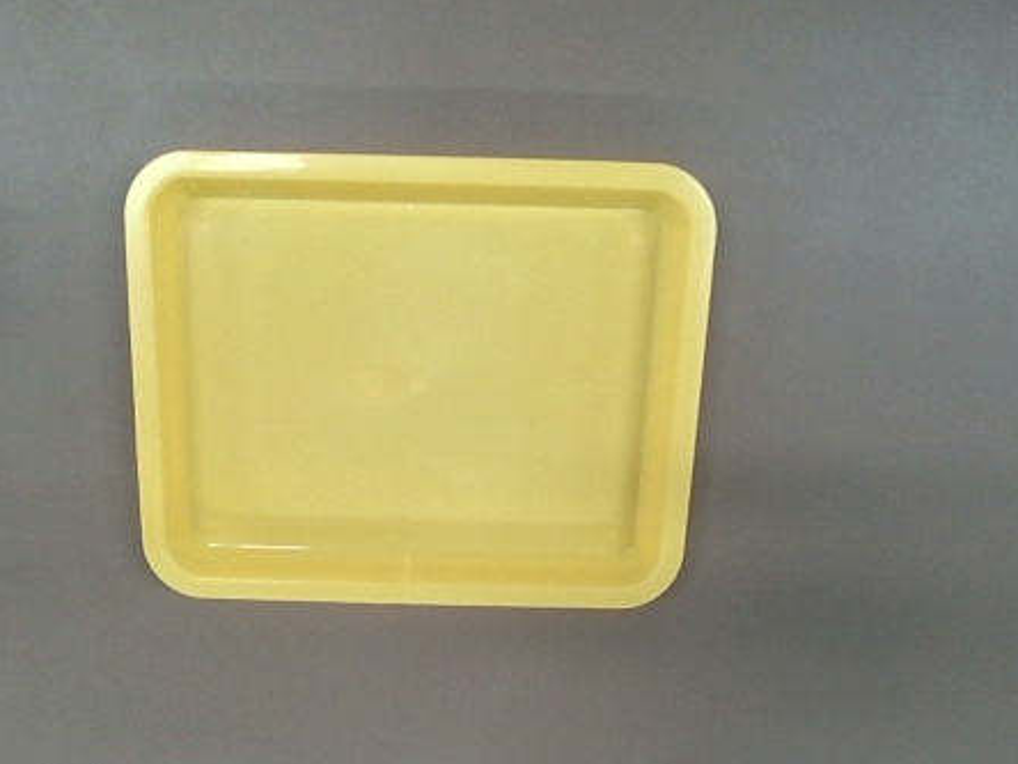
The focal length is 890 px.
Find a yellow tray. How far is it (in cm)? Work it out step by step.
Position in the image: (416, 368)
Opposite edges: (134, 373), (698, 386)
Apparent size = sqrt((698 - 134)^2 + (386 - 373)^2) = 564 px
Actual size ≈ 33.4 cm
Depth = focal length * actual size / apparent size = 890 * 33.4 / 564 = 52.7 cm
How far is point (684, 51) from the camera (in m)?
0.50
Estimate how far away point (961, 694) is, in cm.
59.5
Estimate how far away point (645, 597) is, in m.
0.56
